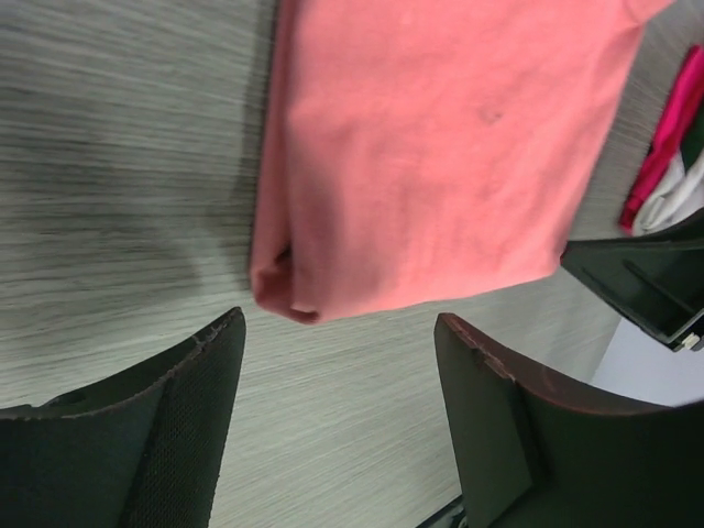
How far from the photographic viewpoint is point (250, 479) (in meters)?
0.221

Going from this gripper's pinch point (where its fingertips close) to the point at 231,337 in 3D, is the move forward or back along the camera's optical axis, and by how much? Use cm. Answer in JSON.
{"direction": "back", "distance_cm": 2.1}

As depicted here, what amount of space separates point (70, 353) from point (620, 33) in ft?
1.039

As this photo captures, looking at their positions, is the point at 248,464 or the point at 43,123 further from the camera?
the point at 248,464

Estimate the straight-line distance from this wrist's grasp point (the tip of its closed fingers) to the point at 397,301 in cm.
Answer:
5.7

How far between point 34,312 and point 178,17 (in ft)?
0.310

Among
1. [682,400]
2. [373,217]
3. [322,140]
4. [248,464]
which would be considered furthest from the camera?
[682,400]

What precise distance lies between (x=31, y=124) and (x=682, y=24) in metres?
0.457

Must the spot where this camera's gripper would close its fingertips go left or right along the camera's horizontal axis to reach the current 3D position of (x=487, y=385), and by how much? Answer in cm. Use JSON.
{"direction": "right", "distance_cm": 3.3}

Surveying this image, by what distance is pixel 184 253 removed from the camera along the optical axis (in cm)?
14.8

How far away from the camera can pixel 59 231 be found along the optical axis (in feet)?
0.397

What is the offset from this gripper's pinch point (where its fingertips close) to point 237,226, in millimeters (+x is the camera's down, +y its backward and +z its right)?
(-33, -8, -39)

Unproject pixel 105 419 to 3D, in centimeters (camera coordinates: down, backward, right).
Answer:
(2.2, -6.1, -3.5)

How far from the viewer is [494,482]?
92mm

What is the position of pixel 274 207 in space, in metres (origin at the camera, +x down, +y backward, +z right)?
(-0.022, -0.159, -0.029)

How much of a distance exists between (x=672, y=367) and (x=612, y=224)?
0.372m

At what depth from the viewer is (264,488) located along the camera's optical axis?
0.762 feet

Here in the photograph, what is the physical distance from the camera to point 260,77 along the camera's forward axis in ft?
0.462

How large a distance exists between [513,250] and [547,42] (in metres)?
0.111

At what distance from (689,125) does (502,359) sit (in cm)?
46.1

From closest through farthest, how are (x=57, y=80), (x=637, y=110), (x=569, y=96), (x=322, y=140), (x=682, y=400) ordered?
(x=57, y=80) → (x=322, y=140) → (x=569, y=96) → (x=637, y=110) → (x=682, y=400)

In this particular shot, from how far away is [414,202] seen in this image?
0.630 feet

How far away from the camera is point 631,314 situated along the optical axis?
0.277m

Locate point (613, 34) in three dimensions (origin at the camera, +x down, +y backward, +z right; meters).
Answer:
(-0.132, -0.244, 0.149)

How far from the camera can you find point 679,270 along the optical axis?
266 mm

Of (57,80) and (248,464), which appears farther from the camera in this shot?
(248,464)

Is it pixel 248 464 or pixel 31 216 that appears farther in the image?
pixel 248 464
